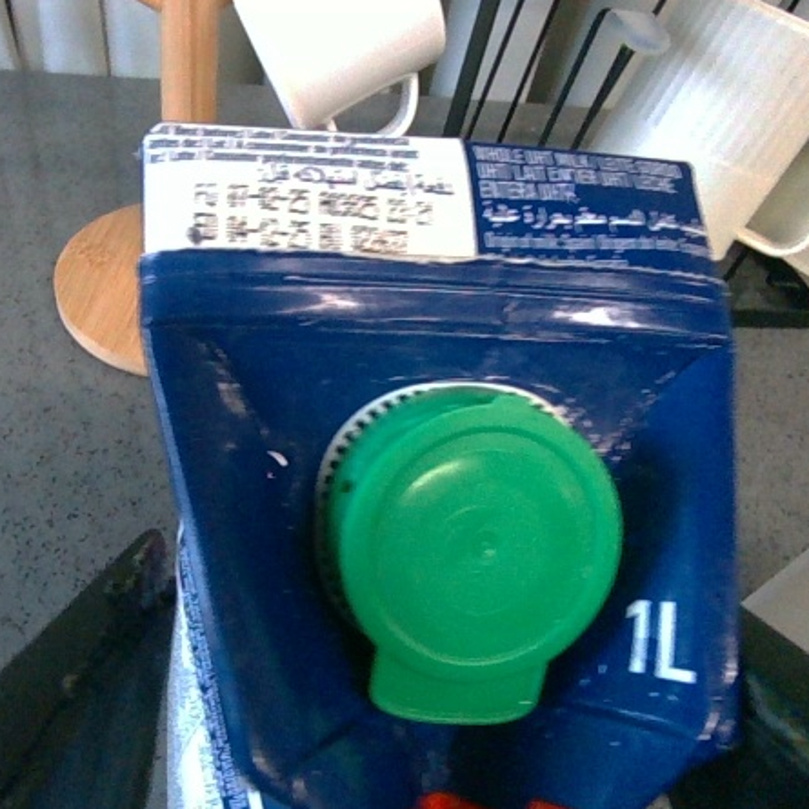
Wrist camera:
Input: In the real world, how wide is the green cap?
Output: 2.7 cm
